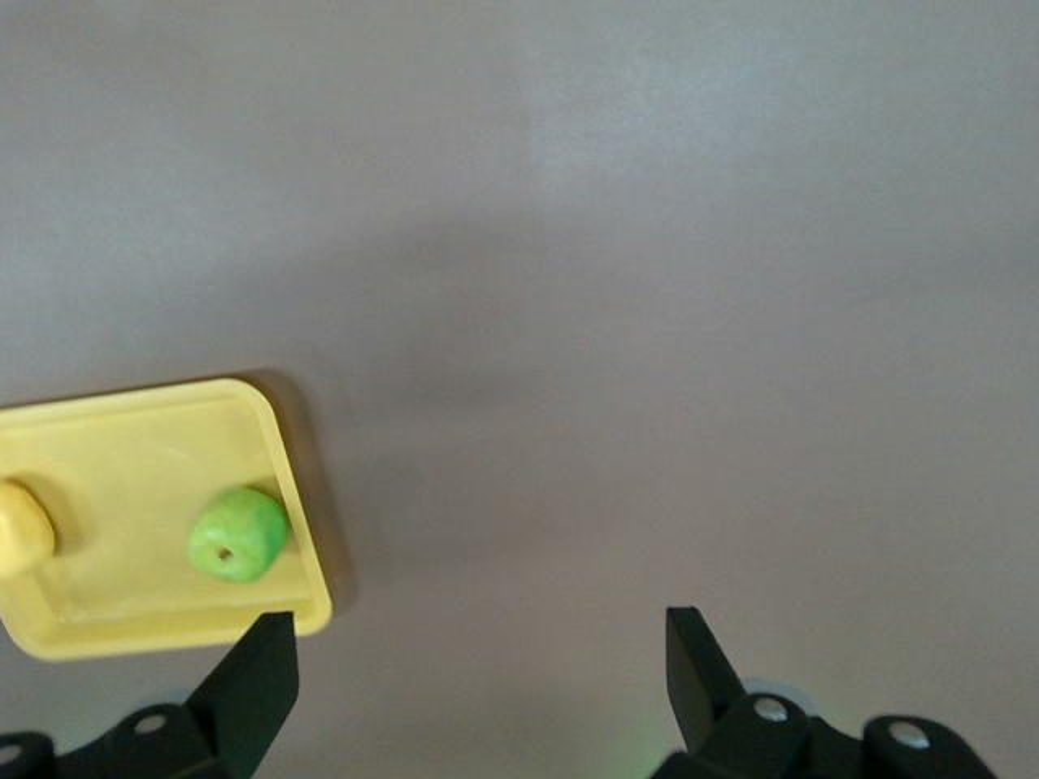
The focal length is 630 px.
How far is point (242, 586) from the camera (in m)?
0.624
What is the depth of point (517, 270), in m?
0.512
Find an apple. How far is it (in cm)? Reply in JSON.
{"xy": [239, 534], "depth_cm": 52.7}
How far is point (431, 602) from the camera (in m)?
0.625
